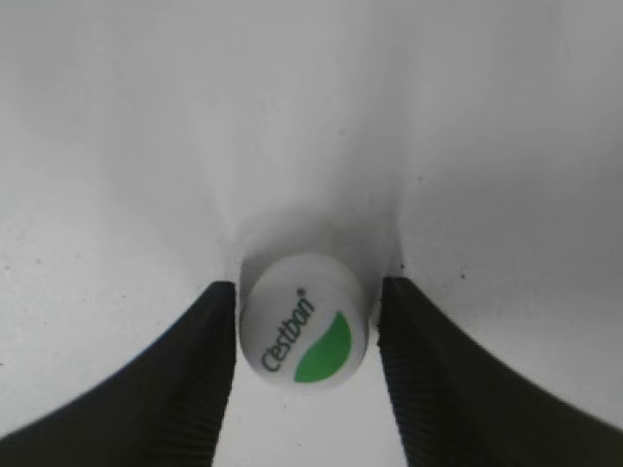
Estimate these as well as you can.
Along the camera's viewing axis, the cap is 4 in out.
